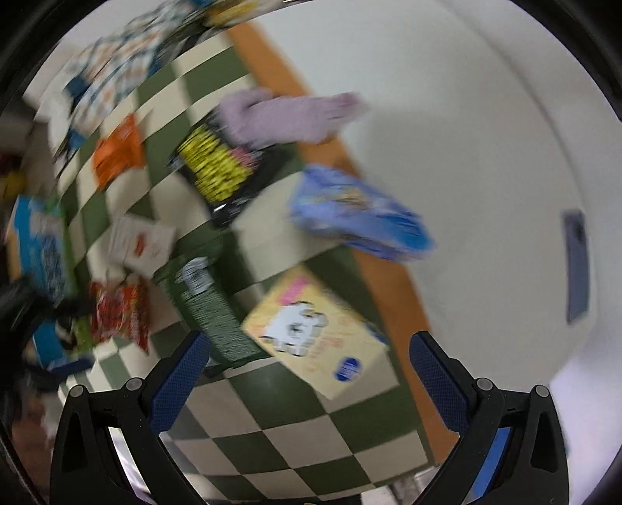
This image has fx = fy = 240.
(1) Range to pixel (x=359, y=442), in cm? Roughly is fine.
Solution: 22 cm
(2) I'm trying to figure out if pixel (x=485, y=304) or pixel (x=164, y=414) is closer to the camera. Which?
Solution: Pixel (x=164, y=414)
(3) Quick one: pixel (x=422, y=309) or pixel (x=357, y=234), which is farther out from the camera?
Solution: Pixel (x=422, y=309)
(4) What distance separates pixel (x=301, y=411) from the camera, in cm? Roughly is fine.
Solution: 22 cm
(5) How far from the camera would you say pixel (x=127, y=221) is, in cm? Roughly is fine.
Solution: 22 cm
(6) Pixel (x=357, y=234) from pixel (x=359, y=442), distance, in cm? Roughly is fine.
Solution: 23 cm
